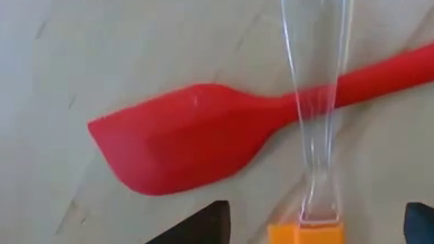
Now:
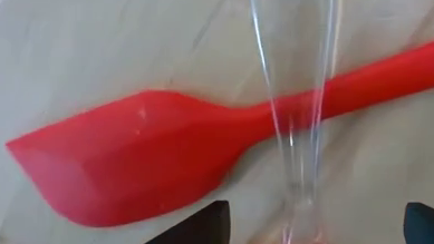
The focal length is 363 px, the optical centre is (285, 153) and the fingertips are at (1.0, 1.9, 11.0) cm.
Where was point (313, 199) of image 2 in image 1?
[328, 174]
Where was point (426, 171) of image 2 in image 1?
[421, 151]
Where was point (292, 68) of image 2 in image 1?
[312, 68]
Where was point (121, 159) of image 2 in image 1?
[175, 139]
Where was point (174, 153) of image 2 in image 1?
[217, 134]
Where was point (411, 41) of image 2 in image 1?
[405, 46]
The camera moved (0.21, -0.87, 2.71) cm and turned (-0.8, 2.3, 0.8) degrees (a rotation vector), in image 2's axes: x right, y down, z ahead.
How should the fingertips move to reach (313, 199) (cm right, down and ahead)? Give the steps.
Match in image 1: (328, 174)
Lens distortion: small
Corrected for the turn = (328, 174) rotated by (0.8, -2.3, -0.8) degrees = (314, 168)
Disparity in y = 168 - 199 = -31 px
Pixels from centre = 168 - 153 = 15 px
Depth = (focal length * move down - pixels from centre * move ahead) / disparity = (363 * (-0.87) - 15 * 2.71) / (-31) = (-315.81 - 40.65) / (-31) = -356.46 / (-31) = 11.5 cm
Right of the camera = (x - centre x) * depth / focal length = (313 - 285) * 11.5 / 363 = 0.9 cm
Down from the camera = (y - centre y) * depth / focal length = (199 - 153) * 11.5 / 363 = 1.5 cm
From the fingertips = (right, down, depth) - fingertips = (0.9, 1.5, 11.5) - (1.0, 1.9, 11.0) = (-0.1, -0.4, 0.5) cm
Between the fingers? maybe
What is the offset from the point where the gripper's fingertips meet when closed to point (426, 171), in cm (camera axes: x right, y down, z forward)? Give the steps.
Match in image 1: (421, 151)
Lens distortion: small
Corrected for the turn = (421, 151) rotated by (0.8, -2.3, -0.8) degrees = (405, 144)
Disparity in y = 144 - 171 = -27 px
Pixels from centre = 144 - 153 = -9 px
Depth = (focal length * move down - pixels from centre * move ahead) / disparity = (363 * (-0.87) - (-9) * 2.71) / (-27) = (-315.81 - (-24.39)) / (-27) = -291.42 / (-27) = 10.8 cm
Right of the camera = (x - centre x) * depth / focal length = (426 - 285) * 10.8 / 363 = 4.2 cm
Down from the camera = (y - centre y) * depth / focal length = (171 - 153) * 10.8 / 363 = 0.5 cm
From the fingertips = (right, down, depth) - fingertips = (4.2, 0.5, 10.8) - (1.0, 1.9, 11.0) = (3.2, -1.4, -0.2) cm
Between the fingers? maybe
